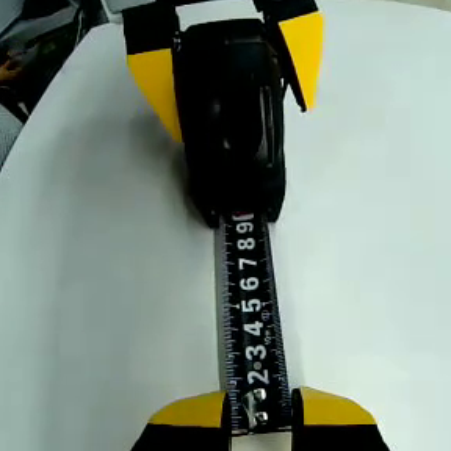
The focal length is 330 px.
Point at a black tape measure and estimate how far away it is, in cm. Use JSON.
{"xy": [257, 389], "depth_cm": 10.6}
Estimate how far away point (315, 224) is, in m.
0.175
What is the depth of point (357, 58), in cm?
26.5
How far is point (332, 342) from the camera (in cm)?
14.2
